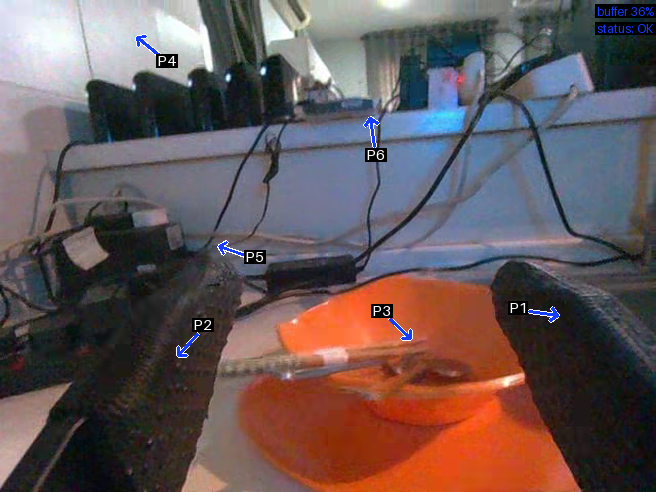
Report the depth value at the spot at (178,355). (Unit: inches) Around 2.7 in.
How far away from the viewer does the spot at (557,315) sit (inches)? Around 2.9 in.
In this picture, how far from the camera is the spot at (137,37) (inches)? Around 36.0 in.
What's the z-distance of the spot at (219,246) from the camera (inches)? Around 25.8 in.
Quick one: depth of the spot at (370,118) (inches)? Around 22.3 in.
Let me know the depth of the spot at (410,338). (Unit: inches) Around 14.1 in.
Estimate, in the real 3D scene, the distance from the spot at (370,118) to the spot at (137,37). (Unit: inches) Around 26.3 in.
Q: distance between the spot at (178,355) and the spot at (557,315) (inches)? Around 2.7 in.
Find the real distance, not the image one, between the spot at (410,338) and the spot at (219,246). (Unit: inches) Around 15.6 in.
